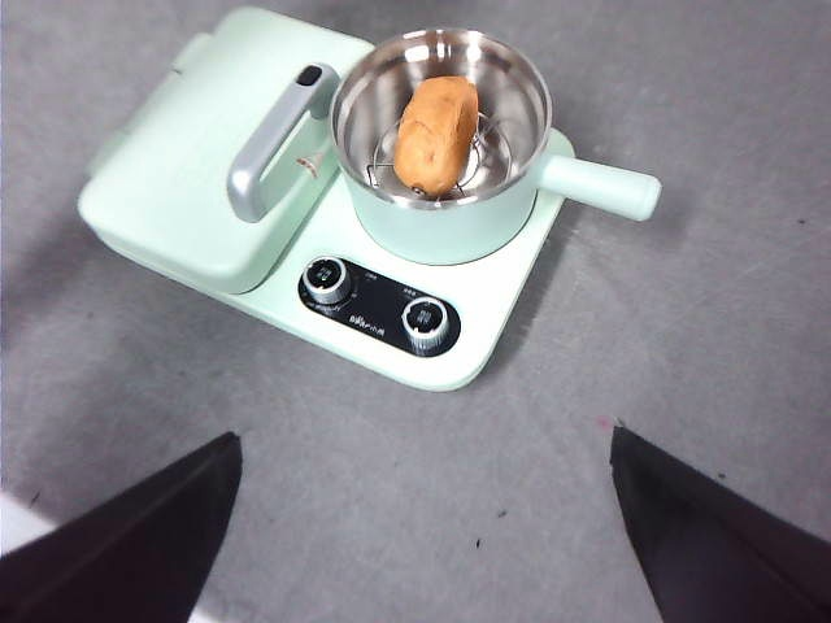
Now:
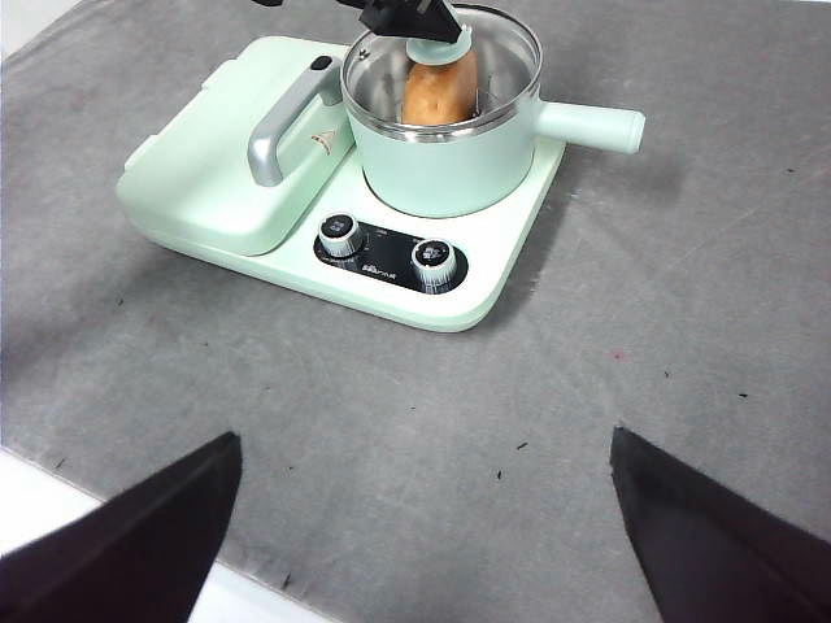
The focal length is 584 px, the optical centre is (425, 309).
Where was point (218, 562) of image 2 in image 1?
[200, 612]
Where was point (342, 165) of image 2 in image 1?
[329, 187]
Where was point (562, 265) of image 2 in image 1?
[556, 312]
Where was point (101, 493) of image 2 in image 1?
hidden
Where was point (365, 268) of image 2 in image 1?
[352, 319]
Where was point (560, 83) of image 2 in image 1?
[571, 83]
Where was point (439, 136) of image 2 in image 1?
[436, 206]
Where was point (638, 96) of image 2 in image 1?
[654, 109]
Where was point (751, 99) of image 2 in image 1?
[772, 126]
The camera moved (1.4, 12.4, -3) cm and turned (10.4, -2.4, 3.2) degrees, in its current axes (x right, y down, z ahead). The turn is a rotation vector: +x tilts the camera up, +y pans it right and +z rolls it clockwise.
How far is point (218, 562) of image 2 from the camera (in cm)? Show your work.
Same point in image 1: (200, 612)
Lens distortion: small
With the camera's turn undone = (200, 612) rotated by (-10.4, 2.4, -3.2) degrees = (224, 769)
Parallax in y = 769 - 562 = 207 px
Pixels from centre = 769 - 309 = 460 px
Depth = (focal length * move down - pixels from centre * move ahead) / parallax = (584 * 12.4 - 460 * (-3)) / 207 = (7241.6 - (-1380)) / 207 = 8621.6 / 207 = 41.7 cm
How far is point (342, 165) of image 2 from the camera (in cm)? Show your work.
Same point in image 1: (329, 187)
Lens distortion: small
With the camera's turn undone = (329, 187) rotated by (-10.4, 2.4, -3.2) degrees = (352, 300)
Parallax in y = 300 - 165 = 135 px
Pixels from centre = 300 - 309 = -9 px
Depth = (focal length * move down - pixels from centre * move ahead) / parallax = (584 * 12.4 - (-9) * (-3)) / 135 = (7241.6 - 27) / 135 = 7214.6 / 135 = 53.4 cm
